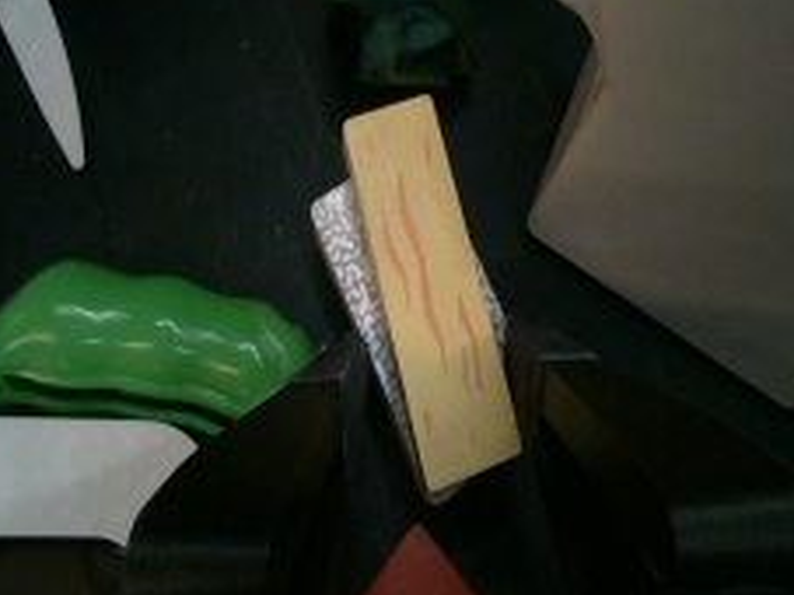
Prompt: what's the camera-frame offset from the green pea pod at 78,337 to the white knife block at 701,166 (left/right, up/down, forward/back)?
Response: right 14.0 centimetres, then up 2.8 centimetres, then back 1.1 centimetres

Prompt: If the gripper fingers can only open to 1.3 centimetres, is the beige board at 421,250 too wide to fit between them? (yes/no)
Response: yes

Prompt: Relative to the white knife block at 701,166, tell me if the beige board at 421,250 is right or left in the image.
Response: left

